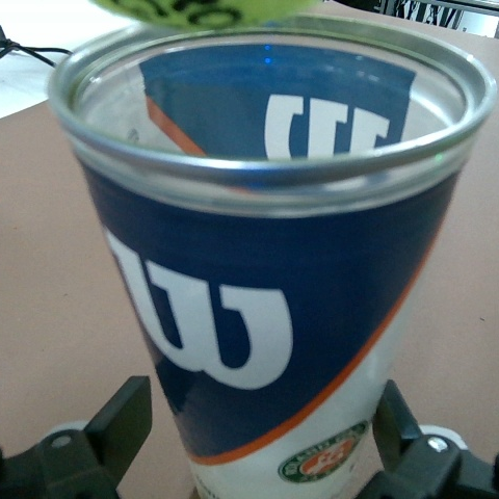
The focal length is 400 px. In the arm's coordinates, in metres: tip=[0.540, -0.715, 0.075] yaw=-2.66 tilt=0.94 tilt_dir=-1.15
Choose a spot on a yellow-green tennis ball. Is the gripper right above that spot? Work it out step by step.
Yellow-green tennis ball: at (230, 18)
Going straight down, the gripper lands at: (258, 476)
Gap right in the image ≈ -0.013 m
Gap up in the image ≈ 0.026 m
Image right, in the arm's axes = (cos(yaw), sin(yaw)) = (cos(-2.66), sin(-2.66)) = (-0.886, -0.463)
Image up, in the arm's axes = (-sin(yaw), cos(yaw)) = (0.463, -0.886)
Move = gap right × image right + gap up × image up = -0.013 × (-0.886, -0.463) + 0.026 × (0.463, -0.886) = (0.024, -0.017) m
Target = tip + move = (0.540, -0.715) + (0.024, -0.017) = (0.564, -0.732) m
Distance to move = √(0.024² + (-0.017)²) = 0.029 m
Lined up (within 0.02 m)? 0.029 ≥ 0.02, so no
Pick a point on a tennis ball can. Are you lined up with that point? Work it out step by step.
Tennis ball can: at (271, 166)
Going straight down, the gripper lands at: (258, 476)
Gap right in the image ≈ -0.002 m
Gap up in the image ≈ -0.026 m, ignoring height (the point only appears above the landing spot because of the viewpoint)
Image right, in the arm's axes = (cos(yaw), sin(yaw)) = (cos(-2.66), sin(-2.66)) = (-0.886, -0.463)
Image up, in the arm's axes = (-sin(yaw), cos(yaw)) = (0.463, -0.886)
Move = gap right × image right + gap up × image up = -0.002 × (-0.886, -0.463) + (-0.026) × (0.463, -0.886) = (-0.010, 0.024) m
Target = tip + move = (0.540, -0.715) + (-0.010, 0.024) = (0.530, -0.691) m
Distance to move = √((-0.010)² + 0.024²) = 0.026 m
Lined up (within 0.02 m)? 0.026 ≥ 0.02, so no
